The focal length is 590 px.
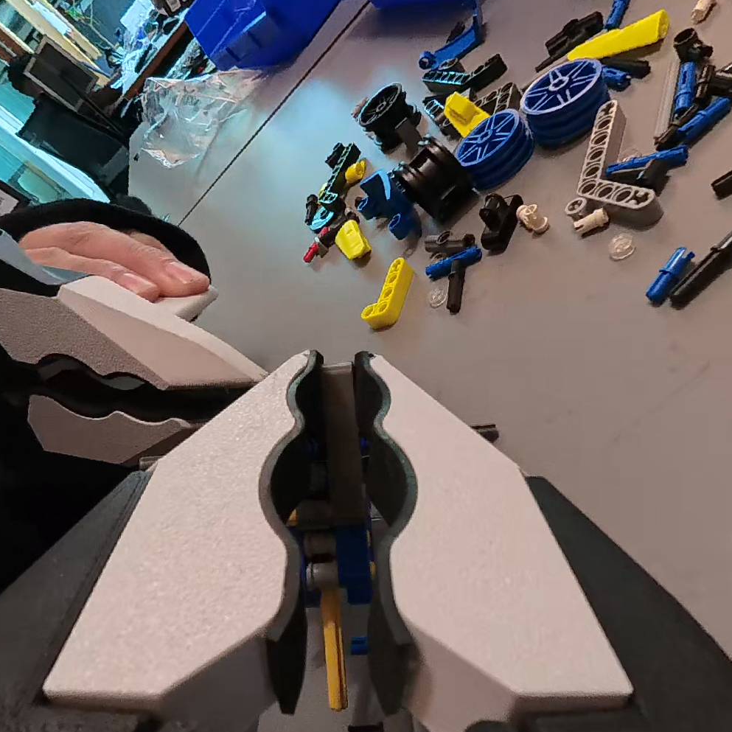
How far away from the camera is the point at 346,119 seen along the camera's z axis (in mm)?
451

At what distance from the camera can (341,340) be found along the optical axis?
0.275 metres

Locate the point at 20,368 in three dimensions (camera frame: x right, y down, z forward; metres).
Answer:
(-0.123, 0.002, 0.204)

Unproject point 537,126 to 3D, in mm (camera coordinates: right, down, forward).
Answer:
(65, -92, 245)

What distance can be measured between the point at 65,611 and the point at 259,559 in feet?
0.079

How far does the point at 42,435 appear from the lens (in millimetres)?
199

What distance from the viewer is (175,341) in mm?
160

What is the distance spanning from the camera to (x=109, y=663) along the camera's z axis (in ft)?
0.204

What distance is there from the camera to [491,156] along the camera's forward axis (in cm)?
25.2

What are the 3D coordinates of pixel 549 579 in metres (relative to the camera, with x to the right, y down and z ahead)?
(0.023, 0.028, 0.076)

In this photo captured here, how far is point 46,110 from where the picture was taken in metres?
2.797

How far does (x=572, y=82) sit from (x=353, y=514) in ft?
0.636

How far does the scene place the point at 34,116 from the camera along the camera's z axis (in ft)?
9.333

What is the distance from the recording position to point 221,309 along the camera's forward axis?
1.314ft
